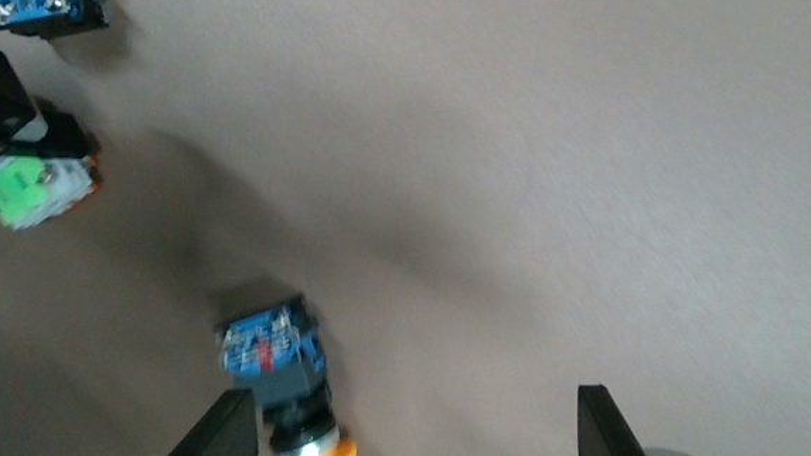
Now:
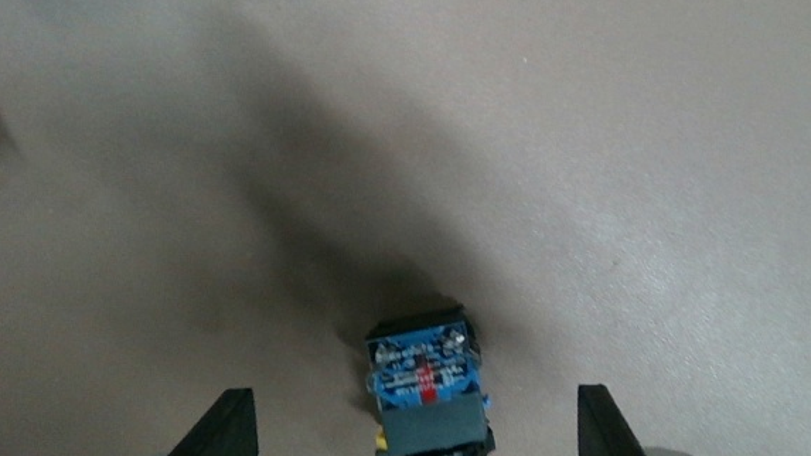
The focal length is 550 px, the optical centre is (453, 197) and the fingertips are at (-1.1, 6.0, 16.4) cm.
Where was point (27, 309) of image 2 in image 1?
out of view
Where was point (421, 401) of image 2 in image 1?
[260, 371]
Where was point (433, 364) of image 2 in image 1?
[265, 344]
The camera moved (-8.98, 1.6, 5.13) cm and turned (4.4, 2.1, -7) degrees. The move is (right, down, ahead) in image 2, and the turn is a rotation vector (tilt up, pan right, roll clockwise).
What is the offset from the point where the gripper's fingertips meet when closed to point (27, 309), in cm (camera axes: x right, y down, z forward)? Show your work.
Same point in image 1: out of view, so can't triangulate
Depth: about 20.1 cm
Right of the camera: about -15.8 cm
Down from the camera: about 4.1 cm
Offset = (right, down, depth) - fingertips = (-15.8, 4.1, 20.1) - (-1.1, 6.0, 16.4) = (-14.7, -1.9, 3.7) cm
If I closed now, would that point be between the fingertips? no
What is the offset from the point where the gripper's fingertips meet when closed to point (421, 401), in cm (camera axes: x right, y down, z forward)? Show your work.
Same point in image 1: (260, 371)
Lens distortion: small
Corrected for the turn = (260, 371) rotated by (-4.4, -2.1, 7) degrees = (208, 394)
Parallax in x = 208 - 421 = -213 px
Pixels from centre = 208 - 453 = -245 px
Depth = (focal length * move right - pixels from centre * move ahead) / parallax = (550 * (-8.98) - (-245) * 5.13) / (-213) = (-4939 - (-1256.85)) / (-213) = -3682.15 / (-213) = 17.3 cm
Right of the camera = (x - centre x) * depth / focal length = (421 - 453) * 17.3 / 550 = -1.0 cm
Down from the camera = (y - centre y) * depth / focal length = (401 - 197) * 17.3 / 550 = 6.4 cm
Offset = (right, down, depth) - fingertips = (-1.0, 6.4, 17.3) - (-1.1, 6.0, 16.4) = (0.1, 0.4, 0.9) cm
If I closed now, would that point be between the fingertips? maybe
